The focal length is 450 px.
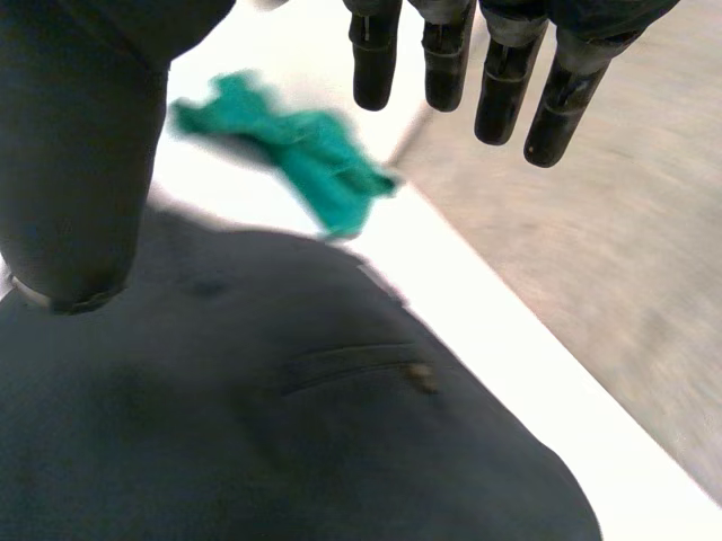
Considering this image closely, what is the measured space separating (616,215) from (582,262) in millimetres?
81

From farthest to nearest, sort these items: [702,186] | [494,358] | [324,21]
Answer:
[324,21], [702,186], [494,358]

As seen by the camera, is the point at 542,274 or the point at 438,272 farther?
the point at 542,274

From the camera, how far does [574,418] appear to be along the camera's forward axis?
0.47 metres

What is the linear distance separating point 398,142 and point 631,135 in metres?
0.43

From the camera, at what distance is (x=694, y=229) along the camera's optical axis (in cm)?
57.0

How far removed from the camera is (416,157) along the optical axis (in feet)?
3.18

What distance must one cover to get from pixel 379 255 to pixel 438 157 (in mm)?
490

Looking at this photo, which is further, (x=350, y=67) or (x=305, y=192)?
(x=350, y=67)

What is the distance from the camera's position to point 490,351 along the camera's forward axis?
18.94 inches

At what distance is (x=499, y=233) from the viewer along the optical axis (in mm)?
785

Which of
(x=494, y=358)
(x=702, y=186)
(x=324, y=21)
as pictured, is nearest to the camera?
(x=494, y=358)

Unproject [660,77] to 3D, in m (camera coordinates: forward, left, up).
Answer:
(0.632, -0.436, 0.273)

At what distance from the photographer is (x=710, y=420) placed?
0.52 metres

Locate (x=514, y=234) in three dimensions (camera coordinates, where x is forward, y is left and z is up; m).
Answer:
(0.761, -0.271, 0.055)

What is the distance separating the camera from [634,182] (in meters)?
0.63

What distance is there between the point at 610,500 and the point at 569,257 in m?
0.39

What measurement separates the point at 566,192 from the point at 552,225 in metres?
0.06

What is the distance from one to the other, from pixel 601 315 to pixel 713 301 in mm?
130

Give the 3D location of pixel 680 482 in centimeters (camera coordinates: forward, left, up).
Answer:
(51.2, -37.6, -25.1)

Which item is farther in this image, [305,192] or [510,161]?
[510,161]

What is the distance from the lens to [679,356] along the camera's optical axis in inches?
21.97

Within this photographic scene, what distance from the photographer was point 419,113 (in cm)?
89.8
